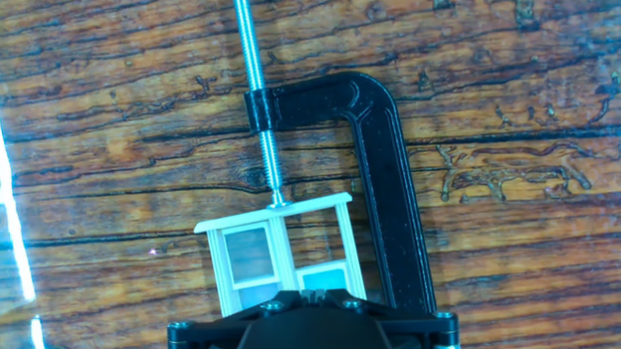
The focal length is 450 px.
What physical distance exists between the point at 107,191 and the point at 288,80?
20.8 cm

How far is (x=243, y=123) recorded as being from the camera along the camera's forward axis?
0.432 m

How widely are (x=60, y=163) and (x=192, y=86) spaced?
15.3 cm

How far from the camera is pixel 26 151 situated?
0.449 m

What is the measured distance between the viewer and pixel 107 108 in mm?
442

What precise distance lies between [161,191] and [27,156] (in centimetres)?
13.9

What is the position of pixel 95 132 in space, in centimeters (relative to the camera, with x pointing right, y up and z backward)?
(-21.0, 4.1, -44.4)

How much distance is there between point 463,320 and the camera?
0.424 metres

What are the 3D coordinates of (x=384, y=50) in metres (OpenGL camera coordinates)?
(0.069, 0.115, -0.419)

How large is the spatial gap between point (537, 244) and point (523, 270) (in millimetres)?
28

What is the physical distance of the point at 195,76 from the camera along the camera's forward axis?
434mm

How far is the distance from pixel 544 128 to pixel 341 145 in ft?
0.610

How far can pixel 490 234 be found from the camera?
41.9cm

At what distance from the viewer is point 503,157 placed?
41.5 centimetres

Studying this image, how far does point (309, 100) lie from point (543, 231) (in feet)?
0.815

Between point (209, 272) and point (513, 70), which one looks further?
point (209, 272)

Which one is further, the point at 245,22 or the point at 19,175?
the point at 19,175

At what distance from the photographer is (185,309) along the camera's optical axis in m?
0.445

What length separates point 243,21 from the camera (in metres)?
0.409

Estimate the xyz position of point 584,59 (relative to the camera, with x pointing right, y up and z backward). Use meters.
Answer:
(0.247, 0.104, -0.405)
